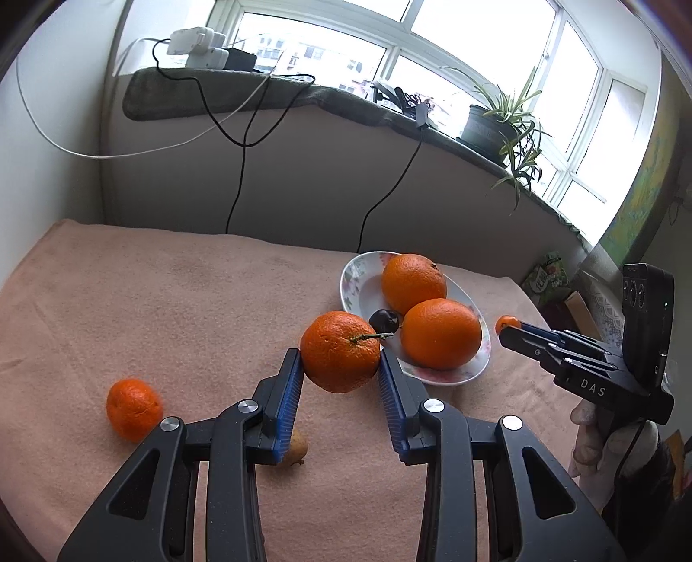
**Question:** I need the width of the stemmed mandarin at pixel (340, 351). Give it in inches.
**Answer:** Somewhere near 1.4 inches.

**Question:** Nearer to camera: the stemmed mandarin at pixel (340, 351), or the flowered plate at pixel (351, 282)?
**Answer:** The stemmed mandarin is closer.

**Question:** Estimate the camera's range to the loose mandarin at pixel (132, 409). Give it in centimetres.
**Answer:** The depth is 10.8 centimetres.

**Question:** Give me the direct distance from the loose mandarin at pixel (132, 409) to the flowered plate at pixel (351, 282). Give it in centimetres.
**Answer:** I'd say 22.1 centimetres.

